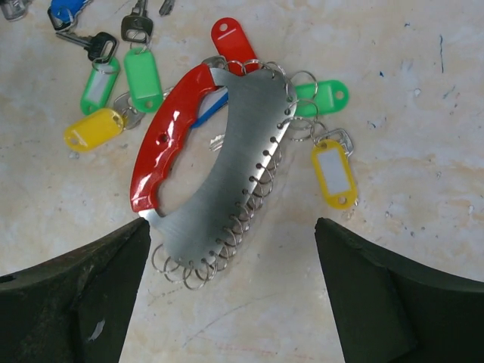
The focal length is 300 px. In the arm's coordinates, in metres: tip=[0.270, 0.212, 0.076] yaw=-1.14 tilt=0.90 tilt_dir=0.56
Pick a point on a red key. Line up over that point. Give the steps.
Red key: pixel (229, 38)
Going straight down, the gripper lands at: (249, 214)
Offset right in the image ≈ -0.014 m
Offset up in the image ≈ 0.124 m
Image right, in the arm's axes = (cos(yaw), sin(yaw)) = (cos(-1.14), sin(-1.14)) = (0.418, -0.909)
Image up, in the arm's axes = (-sin(yaw), cos(yaw)) = (0.909, 0.418)
Move = offset right * image right + offset up * image up = -0.014 * (0.418, -0.909) + 0.124 * (0.909, 0.418) = (0.107, 0.065) m
Goal = tip + move = (0.270, 0.212) + (0.107, 0.065) = (0.377, 0.277) m
Distance to move = sqrt(0.107^2 + 0.065^2) = 0.125 m
Already lined up (within 0.02 m)? 0.125 >= 0.02, so no
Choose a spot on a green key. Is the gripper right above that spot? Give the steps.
Green key: pixel (140, 64)
Going straight down, the gripper lands at: (249, 214)
Offset right in the image ≈ -0.081 m
Offset up in the image ≈ 0.109 m
Image right, in the arm's axes = (cos(yaw), sin(yaw)) = (cos(-1.14), sin(-1.14)) = (0.418, -0.909)
Image up, in the arm's axes = (-sin(yaw), cos(yaw)) = (0.909, 0.418)
Move = offset right * image right + offset up * image up = -0.081 * (0.418, -0.909) + 0.109 * (0.909, 0.418) = (0.065, 0.119) m
Goal = tip + move = (0.270, 0.212) + (0.065, 0.119) = (0.335, 0.331) m
Distance to move = sqrt(0.065^2 + 0.119^2) = 0.136 m
Lined up (within 0.02 m)? 0.136 >= 0.02, so no
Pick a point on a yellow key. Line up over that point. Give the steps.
Yellow key: pixel (330, 160)
Going straight down, the gripper lands at: (249, 214)
Offset right in the image ≈ 0.055 m
Offset up in the image ≈ 0.038 m
Image right, in the arm's axes = (cos(yaw), sin(yaw)) = (cos(-1.14), sin(-1.14)) = (0.418, -0.909)
Image up, in the arm's axes = (-sin(yaw), cos(yaw)) = (0.909, 0.418)
Move = offset right * image right + offset up * image up = 0.055 * (0.418, -0.909) + 0.038 * (0.909, 0.418) = (0.058, -0.034) m
Goal = tip + move = (0.270, 0.212) + (0.058, -0.034) = (0.328, 0.178) m
Distance to move = sqrt(0.058^2 + (-0.034)^2) = 0.067 m
Already lined up (within 0.02 m)? 0.067 >= 0.02, so no
